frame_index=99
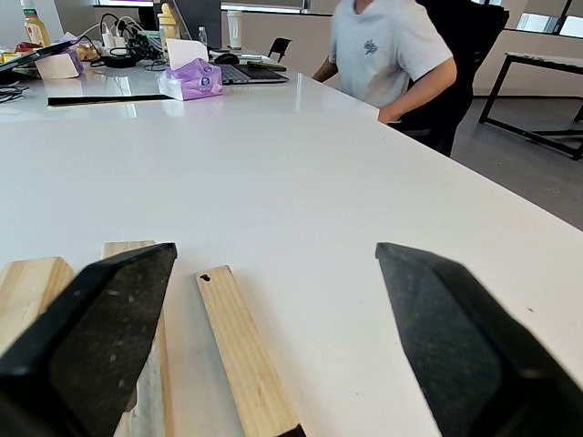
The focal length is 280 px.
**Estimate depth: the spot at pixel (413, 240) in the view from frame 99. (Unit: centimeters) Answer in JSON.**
{"estimate_cm": 24.2}

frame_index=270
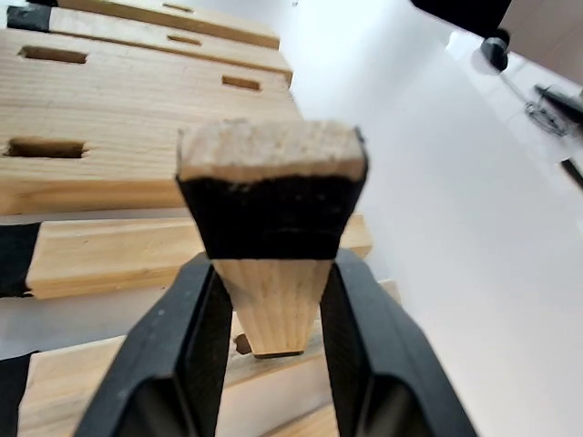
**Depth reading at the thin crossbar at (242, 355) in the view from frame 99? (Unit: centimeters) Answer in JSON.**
{"estimate_cm": 14.5}

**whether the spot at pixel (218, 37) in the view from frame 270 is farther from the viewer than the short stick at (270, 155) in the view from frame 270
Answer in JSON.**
{"estimate": true}

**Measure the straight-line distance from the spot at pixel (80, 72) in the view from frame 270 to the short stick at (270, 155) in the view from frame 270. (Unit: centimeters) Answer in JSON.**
{"estimate_cm": 21.5}

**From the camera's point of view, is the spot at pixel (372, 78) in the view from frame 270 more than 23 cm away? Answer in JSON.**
{"estimate": true}

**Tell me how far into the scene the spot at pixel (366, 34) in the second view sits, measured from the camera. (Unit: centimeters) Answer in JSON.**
{"estimate_cm": 44.2}

